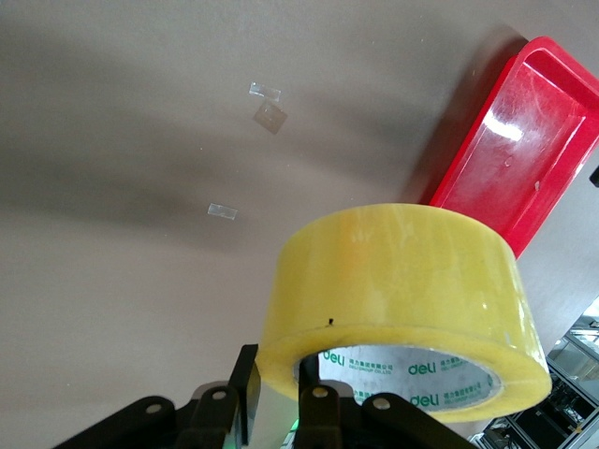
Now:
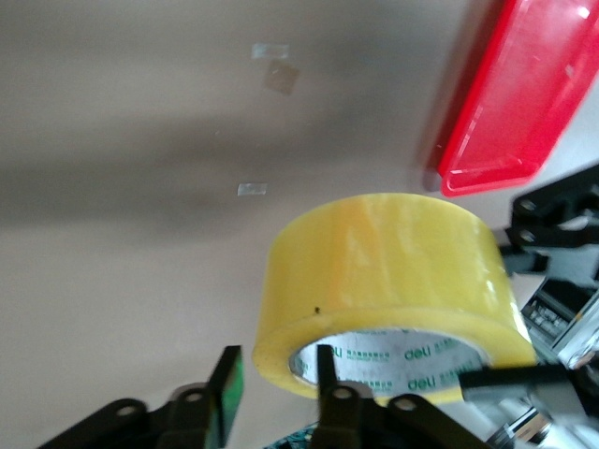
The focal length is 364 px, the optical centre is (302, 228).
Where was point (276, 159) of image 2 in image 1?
[251, 189]
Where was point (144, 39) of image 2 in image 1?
[157, 51]
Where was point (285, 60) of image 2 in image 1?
[277, 103]
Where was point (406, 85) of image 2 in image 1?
[384, 156]
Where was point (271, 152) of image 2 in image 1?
[248, 182]
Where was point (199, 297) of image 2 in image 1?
[144, 309]
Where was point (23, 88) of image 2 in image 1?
[40, 61]
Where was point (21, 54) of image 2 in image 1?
[48, 34]
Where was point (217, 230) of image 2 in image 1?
[179, 242]
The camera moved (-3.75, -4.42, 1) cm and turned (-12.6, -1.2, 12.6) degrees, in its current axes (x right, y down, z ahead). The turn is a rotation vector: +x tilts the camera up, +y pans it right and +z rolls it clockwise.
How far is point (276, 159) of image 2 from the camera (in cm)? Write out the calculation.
In image 1: (251, 189)
Lens distortion: small
Corrected for the turn = (251, 189) rotated by (12.6, 1.2, -12.6) degrees = (240, 118)
Shift in y = 118 - 159 = -41 px
Pixels from centre = 118 - 228 = -110 px
Depth = (focal length · move down - pixels from centre · move ahead) / shift = (364 · (-4.42) - (-110) · 1) / (-41) = (-1608.88 - (-110)) / (-41) = -1498.88 / (-41) = 36.6 cm
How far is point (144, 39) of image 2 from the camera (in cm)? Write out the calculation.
In image 1: (157, 51)
Lens distortion: small
Corrected for the turn = (157, 51) rotated by (12.6, 1.2, -12.6) degrees = (98, -16)
Shift in y = -16 - 39 = -55 px
Pixels from centre = -16 - 228 = -244 px
Depth = (focal length · move down - pixels from centre · move ahead) / shift = (364 · (-4.42) - (-244) · 1) / (-55) = (-1608.88 - (-244)) / (-55) = -1364.88 / (-55) = 24.8 cm
